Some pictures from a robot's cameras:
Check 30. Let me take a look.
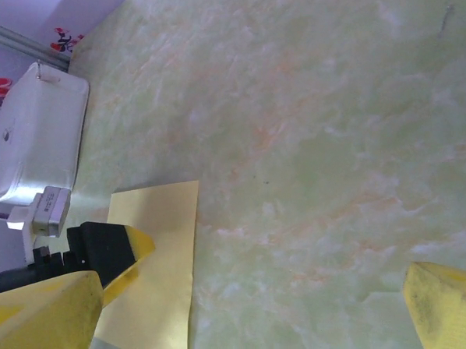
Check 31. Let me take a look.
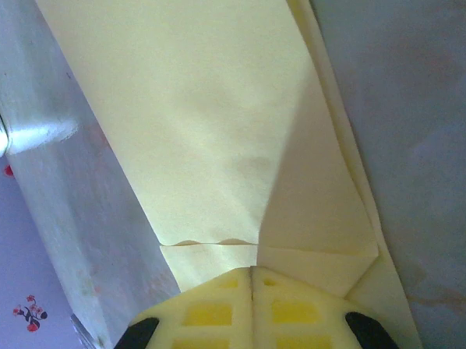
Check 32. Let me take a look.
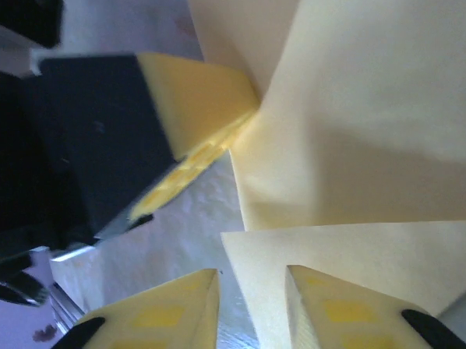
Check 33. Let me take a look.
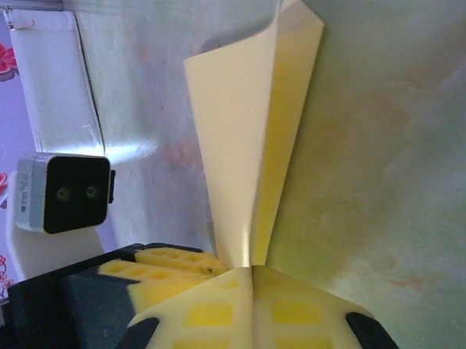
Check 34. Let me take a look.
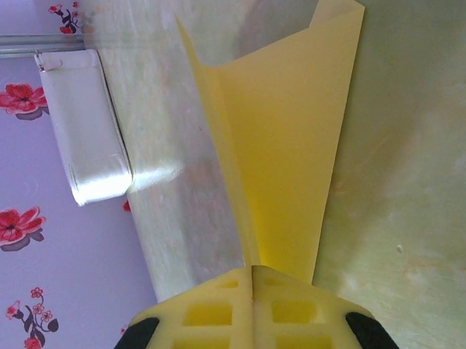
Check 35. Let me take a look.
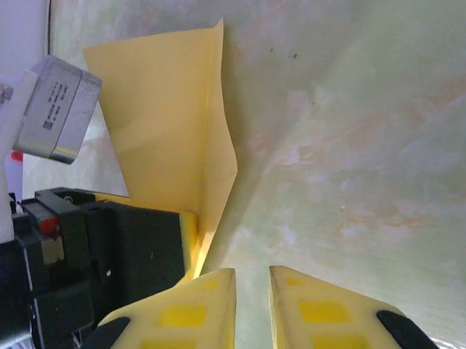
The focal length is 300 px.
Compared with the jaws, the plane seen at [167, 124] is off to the left.
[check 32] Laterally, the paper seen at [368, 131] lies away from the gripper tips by 3.4 cm right.
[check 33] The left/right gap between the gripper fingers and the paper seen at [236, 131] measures 0.6 cm left.
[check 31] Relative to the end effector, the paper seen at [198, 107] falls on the left.
